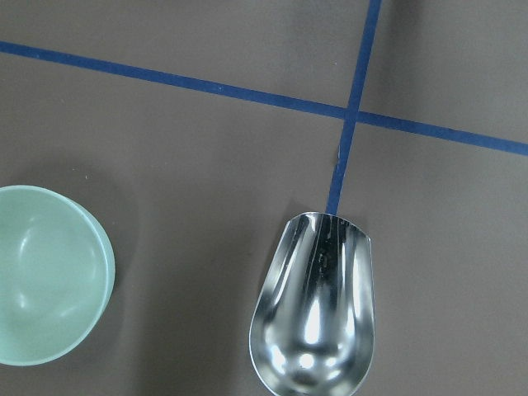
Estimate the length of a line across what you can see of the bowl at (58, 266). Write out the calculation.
Actual size ≈ 12.7 cm
Edge pixels: (57, 193), (57, 357)
Size in pixels = 357 - 193 = 164 px
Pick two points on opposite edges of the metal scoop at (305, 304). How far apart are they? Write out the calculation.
Actual size ≈ 9.6 cm
Edge pixels: (256, 304), (373, 304)
Size in pixels = 373 - 256 = 117 px
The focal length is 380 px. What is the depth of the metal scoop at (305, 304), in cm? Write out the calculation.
Distance from the camera = focal length * actual size / size in pixels = 380 * 9.6 / 117 = 31.2 cm
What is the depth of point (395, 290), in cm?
33.2
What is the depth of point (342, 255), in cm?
31.7
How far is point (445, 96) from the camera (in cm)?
33.4
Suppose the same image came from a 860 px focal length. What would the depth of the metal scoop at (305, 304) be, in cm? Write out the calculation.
Distance from the camera = focal length * actual size / size in pixels = 860 * 9.6 / 117 = 70.6 cm
